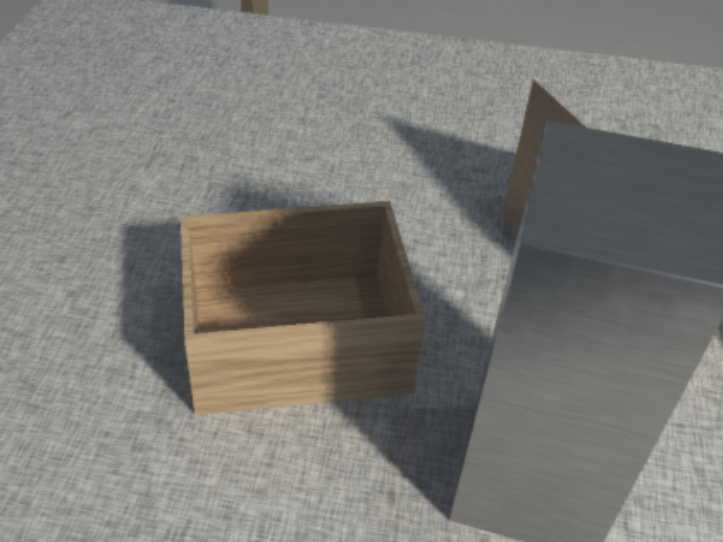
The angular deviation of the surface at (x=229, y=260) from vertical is 0 deg.
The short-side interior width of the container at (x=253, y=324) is 4.1 in.
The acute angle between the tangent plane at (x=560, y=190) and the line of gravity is 90 deg.
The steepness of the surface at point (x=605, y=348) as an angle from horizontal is 90 deg.
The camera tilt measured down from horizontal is 45 deg.
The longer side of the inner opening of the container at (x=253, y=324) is 5.4 in.
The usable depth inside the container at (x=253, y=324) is 2.7 in.
